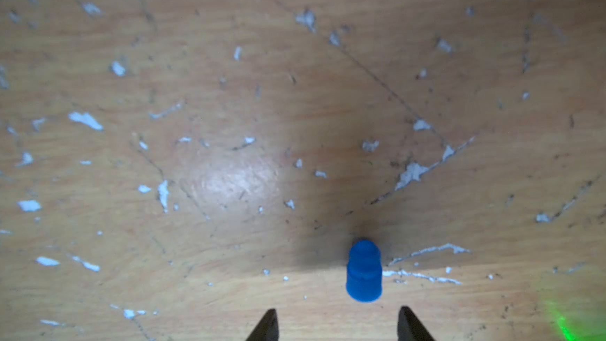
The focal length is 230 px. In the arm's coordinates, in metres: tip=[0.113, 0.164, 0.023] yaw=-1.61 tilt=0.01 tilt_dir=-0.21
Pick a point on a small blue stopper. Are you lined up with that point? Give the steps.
Small blue stopper: at (365, 266)
Spot straight below the gripper: (334, 283)
Offset right in the picture ≈ 0.012 m
Offset up in the picture ≈ 0.019 m
Picture right, in the arm's axes = (cos(yaw), sin(yaw)) = (cos(-1.61), sin(-1.61)) = (-0.039, -0.999)
Picture up, in the arm's axes = (-sin(yaw), cos(yaw)) = (0.999, -0.039)
Move = offset right · picture right + offset up · picture up = 0.012 · (-0.039, -0.999) + 0.019 · (0.999, -0.039) = (0.019, -0.013) m
Goal = tip + move = (0.113, 0.164) + (0.019, -0.013) = (0.132, 0.151) m
Length of the move = √(0.019² + (-0.013)²) = 0.023 m
Lined up (within 0.02 m)? 0.023 ≥ 0.02, so no
